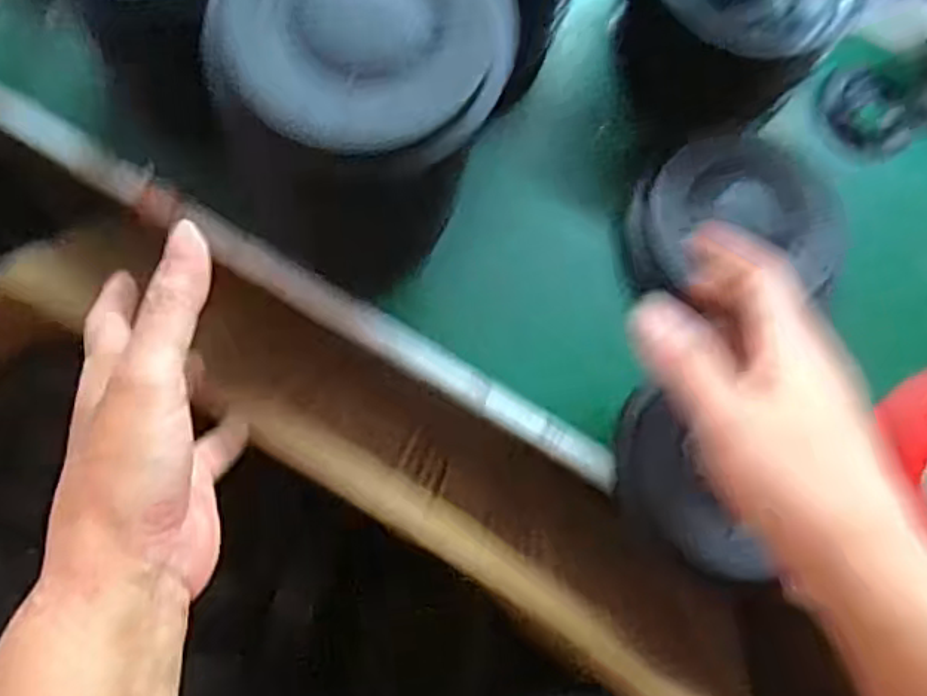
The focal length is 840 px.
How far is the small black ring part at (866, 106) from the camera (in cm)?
52.3
